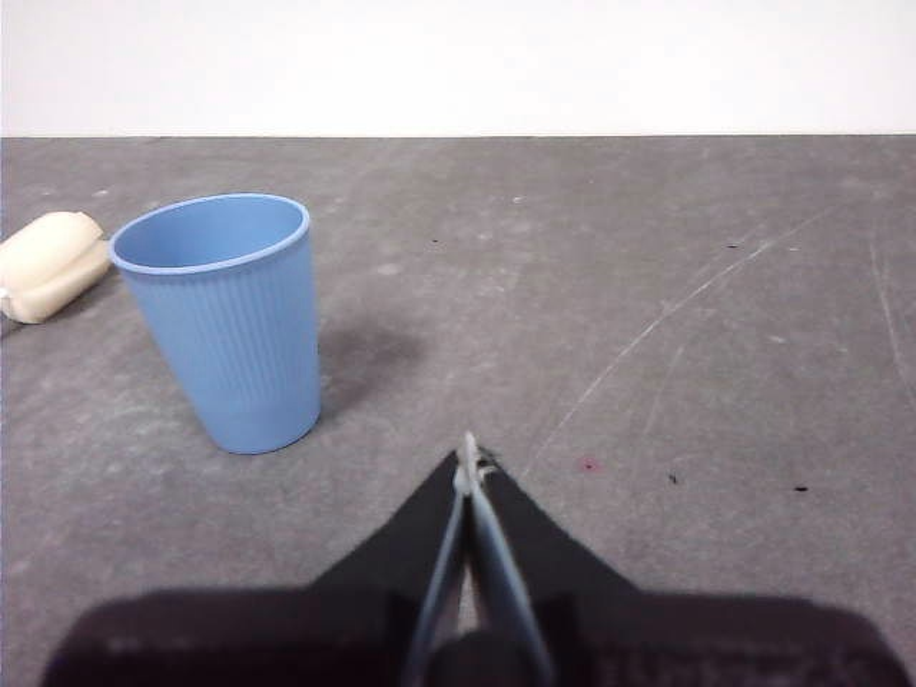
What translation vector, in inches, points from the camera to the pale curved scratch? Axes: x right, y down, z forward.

3.4, 0.3, 14.4

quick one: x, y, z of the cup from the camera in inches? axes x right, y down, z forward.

-3.9, -0.3, 10.3

